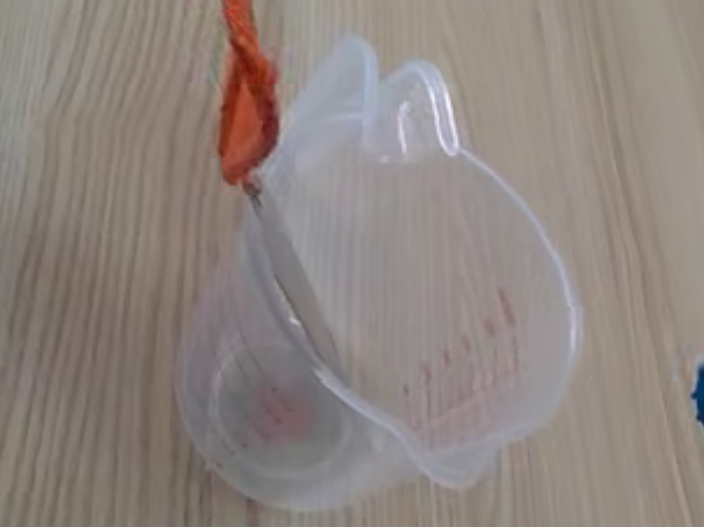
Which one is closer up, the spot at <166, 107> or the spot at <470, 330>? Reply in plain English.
That would be the spot at <470, 330>.
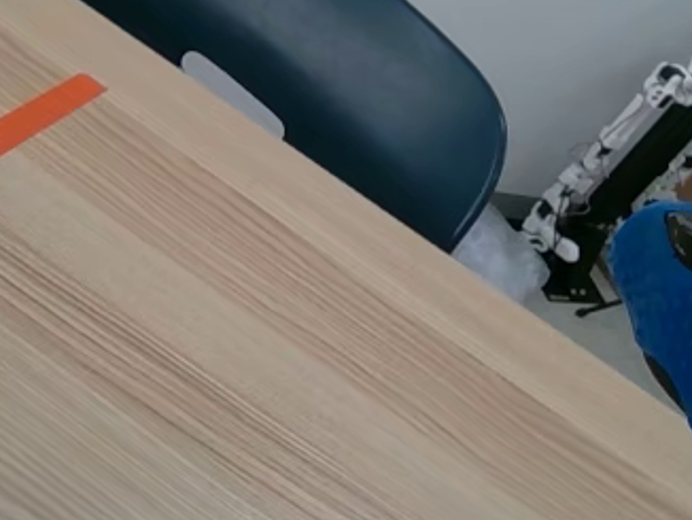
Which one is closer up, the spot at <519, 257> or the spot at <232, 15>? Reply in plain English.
That would be the spot at <232, 15>.
